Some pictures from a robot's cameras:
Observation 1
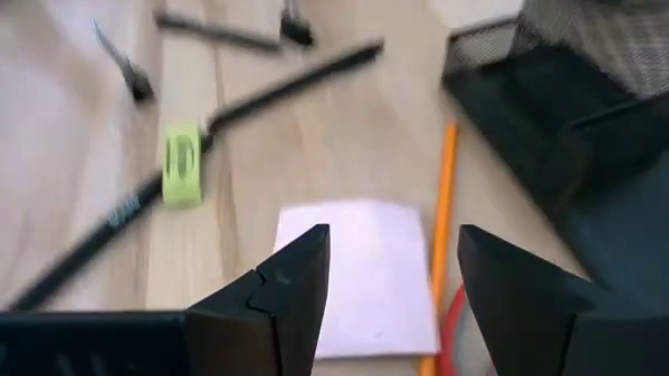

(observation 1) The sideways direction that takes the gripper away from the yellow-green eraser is right.
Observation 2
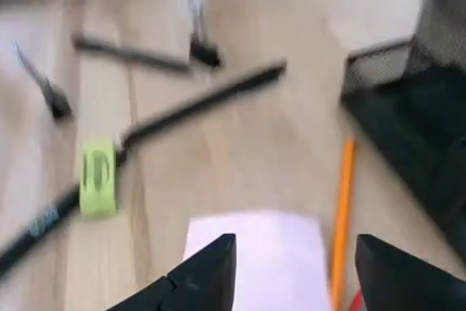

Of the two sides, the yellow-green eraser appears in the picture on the left.
